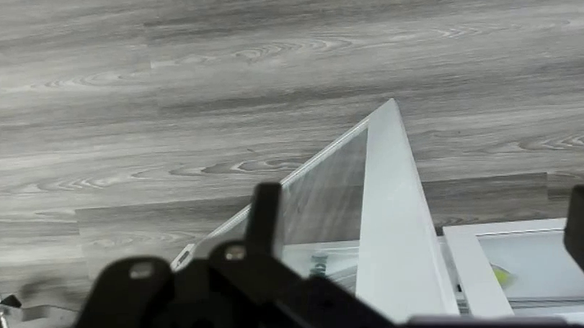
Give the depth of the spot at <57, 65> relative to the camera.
Roughly 143.2 centimeters.
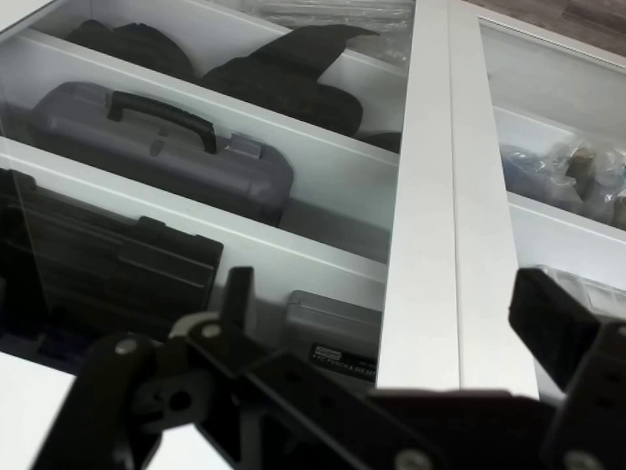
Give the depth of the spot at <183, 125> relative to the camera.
Roughly 58.0 centimeters.
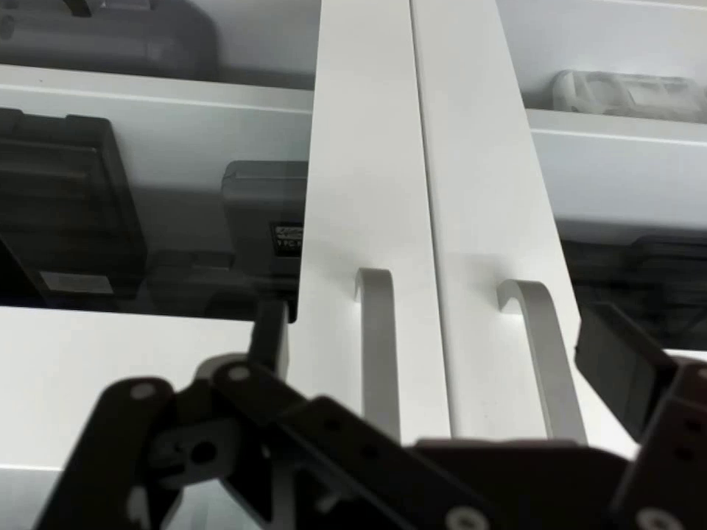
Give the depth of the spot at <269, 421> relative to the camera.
Roughly 9.4 centimeters.
